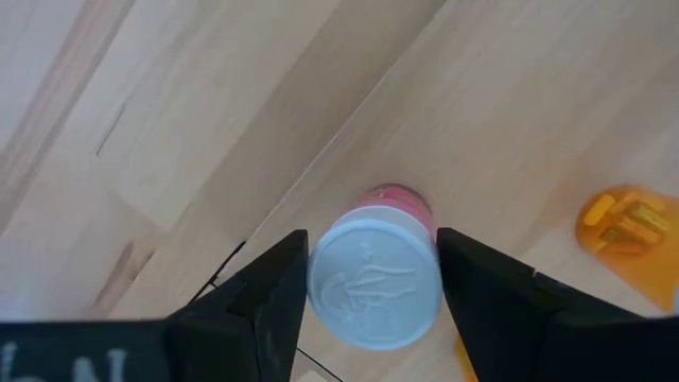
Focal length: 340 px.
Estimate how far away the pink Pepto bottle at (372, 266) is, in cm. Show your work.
Real size: about 3.4 cm
Opposite edges: (309, 266), (438, 266)
Size in the image = 438 - 309 = 129 px
Distance = focal length * real size / size in the image = 340 * 3.4 / 129 = 9.0 cm
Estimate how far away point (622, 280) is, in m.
0.163
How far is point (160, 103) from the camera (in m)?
0.215
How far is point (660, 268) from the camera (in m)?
0.147
